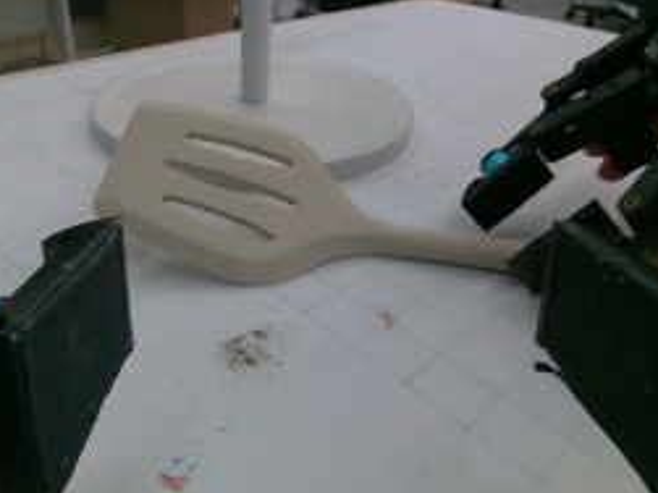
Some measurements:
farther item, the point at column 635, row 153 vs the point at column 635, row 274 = The point at column 635, row 153
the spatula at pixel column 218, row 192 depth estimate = 235 millimeters
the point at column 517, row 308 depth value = 233 millimeters
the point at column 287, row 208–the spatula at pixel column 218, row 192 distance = 30 millimeters
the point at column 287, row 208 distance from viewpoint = 243 millimeters
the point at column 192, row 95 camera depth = 369 millimeters
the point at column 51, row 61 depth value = 2062 millimeters
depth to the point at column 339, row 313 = 220 millimeters
